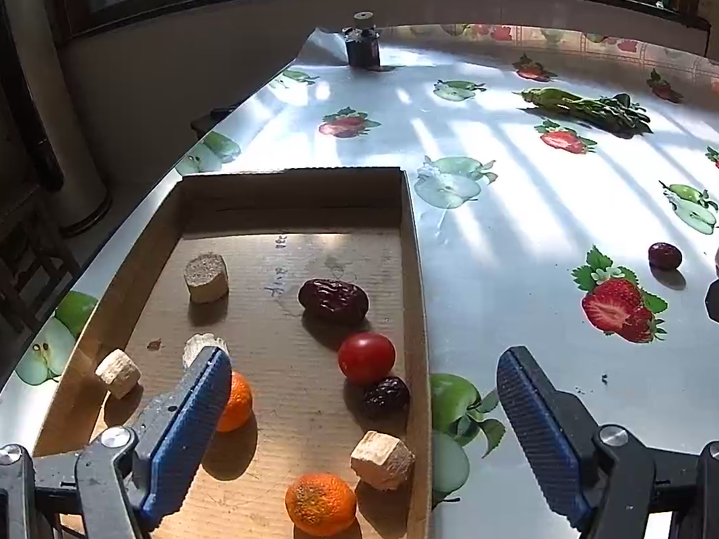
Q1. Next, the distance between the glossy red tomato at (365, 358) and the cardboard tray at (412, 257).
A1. Somewhere around 8.1 cm.

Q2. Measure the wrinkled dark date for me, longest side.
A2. 4.6 cm end to end.

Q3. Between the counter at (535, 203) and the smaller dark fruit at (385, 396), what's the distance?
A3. Roughly 23.5 cm.

